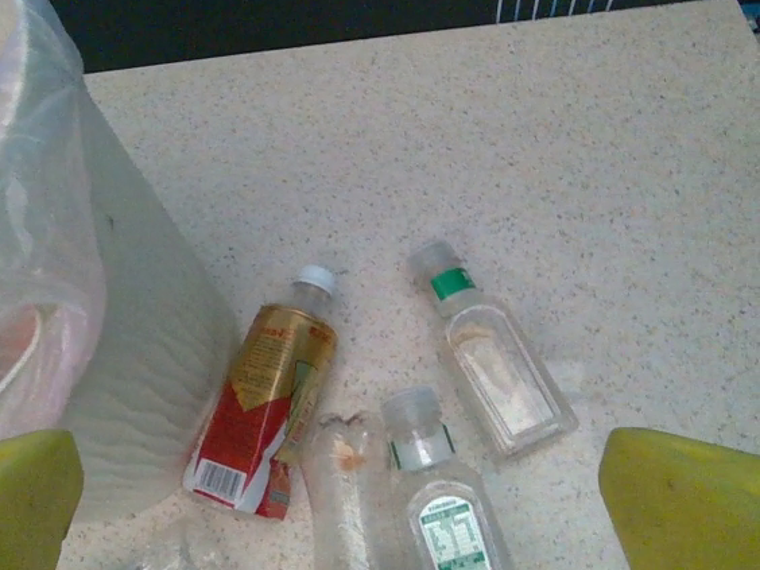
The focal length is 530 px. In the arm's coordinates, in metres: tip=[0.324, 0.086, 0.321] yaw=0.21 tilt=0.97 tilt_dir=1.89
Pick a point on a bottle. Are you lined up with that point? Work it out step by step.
Bottle: pixel (519, 406)
Where the gripper would land if lowered vertically: (402, 523)
Error right in the picture: about 0.078 m
Error up in the picture: about 0.066 m
Picture right, in the arm's axes = (cos(yaw), sin(yaw)) = (cos(0.21), sin(0.21)) = (0.978, 0.208)
Picture up, in the arm's axes = (-sin(yaw), cos(yaw)) = (-0.208, 0.978)
Move = error right * picture right + error up * picture up = 0.078 * (0.978, 0.208) + 0.066 * (-0.208, 0.978) = (0.063, 0.081) m
Goal = tip + move = (0.324, 0.086) + (0.063, 0.081) = (0.387, 0.167) m
Distance to move = sqrt(0.063^2 + 0.081^2) = 0.103 m
Lined up (within 0.02 m)? 0.103 >= 0.02, so no
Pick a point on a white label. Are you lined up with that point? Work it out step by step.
White label: pixel (446, 520)
Where the gripper would land if lowered vertically: (402, 523)
Error right in the picture: about 0.026 m
Error up in the picture: about 0.002 m
Picture right, in the arm's axes = (cos(yaw), sin(yaw)) = (cos(0.21), sin(0.21)) = (0.978, 0.208)
Picture up, in the arm's axes = (-sin(yaw), cos(yaw)) = (-0.208, 0.978)
Move = error right * picture right + error up * picture up = 0.026 * (0.978, 0.208) + 0.002 * (-0.208, 0.978) = (0.025, 0.007) m
Goal = tip + move = (0.324, 0.086) + (0.025, 0.007) = (0.349, 0.093) m
Distance to move = sqrt(0.025^2 + 0.007^2) = 0.026 m
Lined up (within 0.02 m)? 0.026 >= 0.02, so no
